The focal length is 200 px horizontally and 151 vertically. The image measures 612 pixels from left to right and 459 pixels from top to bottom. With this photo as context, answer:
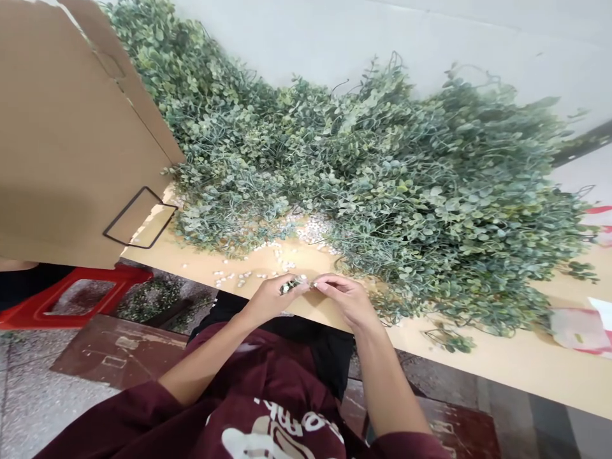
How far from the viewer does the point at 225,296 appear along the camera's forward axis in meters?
0.53

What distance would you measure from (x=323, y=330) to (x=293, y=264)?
0.26m

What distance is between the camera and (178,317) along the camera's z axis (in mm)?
916

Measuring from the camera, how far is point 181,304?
3.104 ft

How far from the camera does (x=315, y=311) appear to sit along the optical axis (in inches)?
15.77

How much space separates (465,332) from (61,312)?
1.69 meters

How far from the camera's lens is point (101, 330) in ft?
1.51

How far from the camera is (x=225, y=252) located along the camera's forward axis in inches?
16.23

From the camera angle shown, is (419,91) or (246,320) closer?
(246,320)

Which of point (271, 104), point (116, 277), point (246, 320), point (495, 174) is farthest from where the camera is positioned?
point (116, 277)

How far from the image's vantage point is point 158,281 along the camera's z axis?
3.295 feet

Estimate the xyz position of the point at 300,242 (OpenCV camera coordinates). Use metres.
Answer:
(-0.015, 0.039, 0.470)

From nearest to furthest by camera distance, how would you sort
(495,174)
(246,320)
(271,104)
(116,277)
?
(246,320) < (495,174) < (271,104) < (116,277)

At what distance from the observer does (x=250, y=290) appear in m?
0.39

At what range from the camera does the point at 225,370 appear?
363 millimetres

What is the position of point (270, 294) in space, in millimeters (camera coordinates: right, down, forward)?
(-61, 145, 335)

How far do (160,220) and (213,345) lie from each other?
0.35 metres

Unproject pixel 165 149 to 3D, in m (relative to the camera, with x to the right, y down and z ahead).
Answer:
(-0.293, -0.221, 0.381)

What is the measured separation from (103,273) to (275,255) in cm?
79.7

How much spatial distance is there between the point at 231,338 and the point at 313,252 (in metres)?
0.26

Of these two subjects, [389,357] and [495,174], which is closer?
[389,357]

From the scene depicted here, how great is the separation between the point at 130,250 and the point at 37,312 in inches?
26.18

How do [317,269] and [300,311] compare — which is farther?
[317,269]
